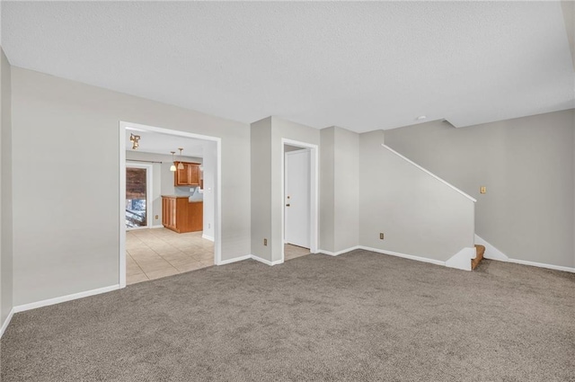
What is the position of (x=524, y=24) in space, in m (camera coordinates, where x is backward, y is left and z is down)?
(-1.75, -1.68, -1.18)

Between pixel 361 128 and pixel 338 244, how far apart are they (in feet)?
7.28

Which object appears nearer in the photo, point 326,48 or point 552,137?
point 326,48

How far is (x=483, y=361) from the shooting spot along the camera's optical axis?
1686 millimetres

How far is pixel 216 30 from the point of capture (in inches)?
71.1

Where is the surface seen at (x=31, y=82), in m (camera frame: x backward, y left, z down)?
(-2.40, 2.50, -1.06)

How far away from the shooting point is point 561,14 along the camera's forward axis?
1.65 meters

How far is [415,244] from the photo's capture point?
424 cm

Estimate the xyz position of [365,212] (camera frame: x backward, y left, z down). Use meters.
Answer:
(-4.92, -1.56, 0.43)

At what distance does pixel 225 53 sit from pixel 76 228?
7.87 feet

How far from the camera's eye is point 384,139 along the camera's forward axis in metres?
5.48

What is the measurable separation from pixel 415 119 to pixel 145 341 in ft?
14.8

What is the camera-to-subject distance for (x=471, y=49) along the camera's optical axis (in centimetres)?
204

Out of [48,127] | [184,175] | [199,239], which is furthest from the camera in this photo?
[184,175]

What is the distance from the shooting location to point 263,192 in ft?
13.1

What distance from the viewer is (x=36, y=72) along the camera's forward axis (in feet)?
7.93

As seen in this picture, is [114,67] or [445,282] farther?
[445,282]

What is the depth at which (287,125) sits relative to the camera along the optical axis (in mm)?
4129

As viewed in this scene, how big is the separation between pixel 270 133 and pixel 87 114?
88.7 inches

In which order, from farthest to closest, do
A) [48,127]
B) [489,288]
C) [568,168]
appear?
[568,168] > [489,288] > [48,127]

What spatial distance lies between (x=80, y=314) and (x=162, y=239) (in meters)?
3.72

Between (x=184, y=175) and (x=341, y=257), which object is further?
(x=184, y=175)

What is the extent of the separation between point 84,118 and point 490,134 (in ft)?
19.3
